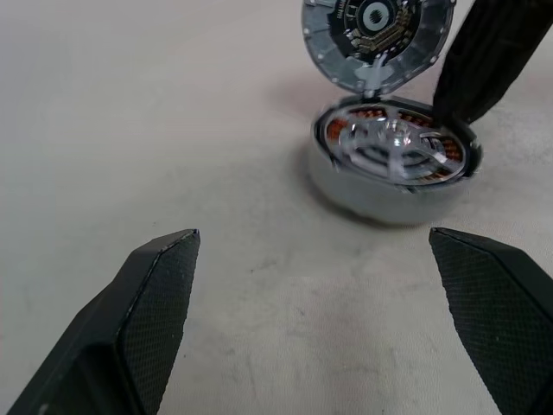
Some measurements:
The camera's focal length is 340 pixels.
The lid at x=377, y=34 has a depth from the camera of 18.8 cm.
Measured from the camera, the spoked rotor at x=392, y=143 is 18.7 cm away.
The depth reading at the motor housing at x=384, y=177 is 17.1 cm.
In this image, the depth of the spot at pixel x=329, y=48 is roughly 19.6 cm.
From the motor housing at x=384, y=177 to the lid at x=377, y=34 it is 8.4 cm.
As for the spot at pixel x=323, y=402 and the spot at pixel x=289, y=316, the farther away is the spot at pixel x=289, y=316.
